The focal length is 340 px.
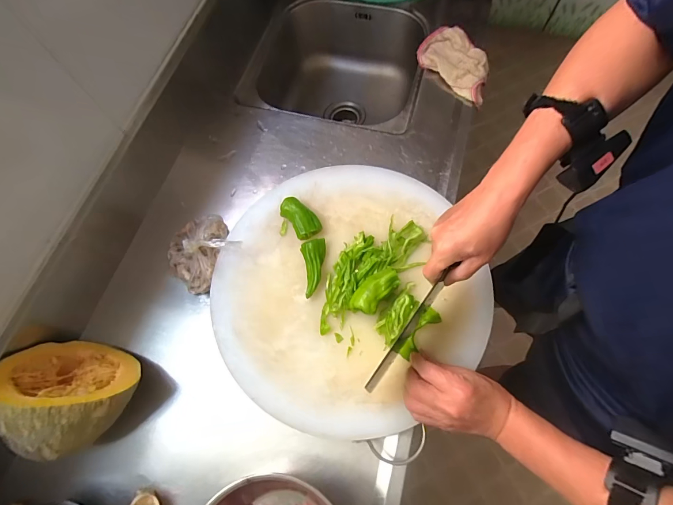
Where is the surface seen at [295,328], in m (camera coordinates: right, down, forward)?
(-0.058, 0.109, 0.487)

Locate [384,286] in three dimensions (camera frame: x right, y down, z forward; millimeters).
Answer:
(65, 47, 466)

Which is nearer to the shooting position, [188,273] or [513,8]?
[188,273]

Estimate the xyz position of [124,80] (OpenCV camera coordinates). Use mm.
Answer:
(-326, -264, 522)

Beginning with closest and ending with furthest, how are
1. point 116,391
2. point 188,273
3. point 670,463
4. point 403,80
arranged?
point 670,463 < point 116,391 < point 188,273 < point 403,80

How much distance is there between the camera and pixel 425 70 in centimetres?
70.3

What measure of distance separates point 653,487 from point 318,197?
503 millimetres

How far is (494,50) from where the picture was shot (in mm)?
1547

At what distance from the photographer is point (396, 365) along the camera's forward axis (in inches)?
18.04

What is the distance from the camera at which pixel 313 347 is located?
47.6cm

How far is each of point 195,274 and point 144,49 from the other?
1.215 feet

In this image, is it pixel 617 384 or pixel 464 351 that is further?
pixel 464 351

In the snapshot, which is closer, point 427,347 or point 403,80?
point 427,347

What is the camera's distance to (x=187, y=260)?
542mm

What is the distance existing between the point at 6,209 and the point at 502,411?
871 millimetres

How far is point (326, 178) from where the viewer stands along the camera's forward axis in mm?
573

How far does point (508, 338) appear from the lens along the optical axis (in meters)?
1.240

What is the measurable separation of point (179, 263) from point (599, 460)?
0.578 metres

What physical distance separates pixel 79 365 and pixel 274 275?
0.287 meters

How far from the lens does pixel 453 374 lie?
0.392 meters

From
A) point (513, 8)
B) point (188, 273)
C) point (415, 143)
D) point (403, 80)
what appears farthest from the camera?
point (513, 8)

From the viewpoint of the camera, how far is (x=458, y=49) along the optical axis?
2.286 feet

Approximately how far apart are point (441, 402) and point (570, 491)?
13.6cm
